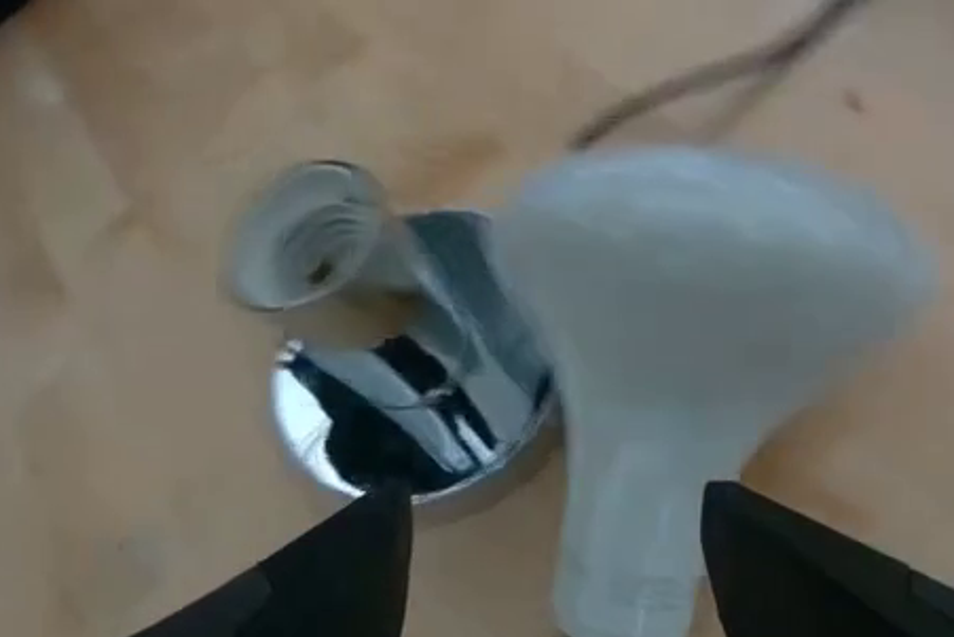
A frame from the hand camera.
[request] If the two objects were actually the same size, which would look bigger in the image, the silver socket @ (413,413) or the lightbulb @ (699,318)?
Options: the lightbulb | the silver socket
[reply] the lightbulb
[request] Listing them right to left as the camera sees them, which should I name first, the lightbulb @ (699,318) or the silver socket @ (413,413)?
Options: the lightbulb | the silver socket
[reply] the lightbulb
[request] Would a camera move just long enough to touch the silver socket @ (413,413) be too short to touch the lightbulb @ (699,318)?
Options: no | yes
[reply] no
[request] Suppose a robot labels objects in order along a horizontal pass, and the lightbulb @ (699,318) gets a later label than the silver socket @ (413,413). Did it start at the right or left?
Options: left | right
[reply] left
